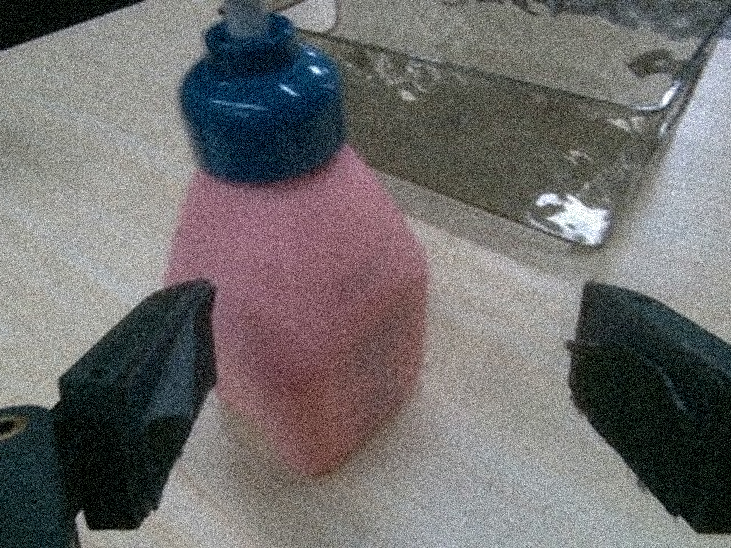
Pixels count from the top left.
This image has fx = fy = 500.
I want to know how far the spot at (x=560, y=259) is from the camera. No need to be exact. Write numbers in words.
twenty-five centimetres
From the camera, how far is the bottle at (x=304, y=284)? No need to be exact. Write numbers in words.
twelve centimetres
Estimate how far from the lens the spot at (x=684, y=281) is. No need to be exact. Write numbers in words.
twenty-four centimetres
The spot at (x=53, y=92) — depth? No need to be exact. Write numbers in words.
forty-one centimetres
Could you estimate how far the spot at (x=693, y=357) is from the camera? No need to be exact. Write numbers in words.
seven centimetres
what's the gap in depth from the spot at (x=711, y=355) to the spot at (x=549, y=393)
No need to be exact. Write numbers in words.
thirteen centimetres
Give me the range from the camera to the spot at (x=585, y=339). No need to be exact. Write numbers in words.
ten centimetres
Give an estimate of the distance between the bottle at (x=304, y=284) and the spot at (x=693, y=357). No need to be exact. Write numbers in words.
eight centimetres
